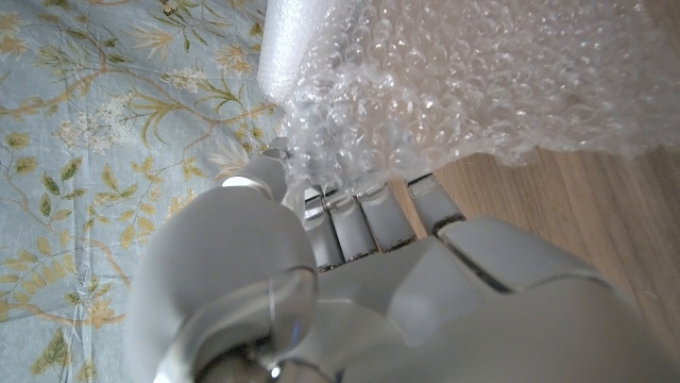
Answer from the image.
> For this image, determine the depth of pixel (x=138, y=183). Answer in mm. Number only.
486
> Between pixel (x=177, y=144) and pixel (x=460, y=187), how far is it, in mm? Number only.
566
> At what distance from the camera does pixel (x=587, y=210) appear, in mm? Number only.
202
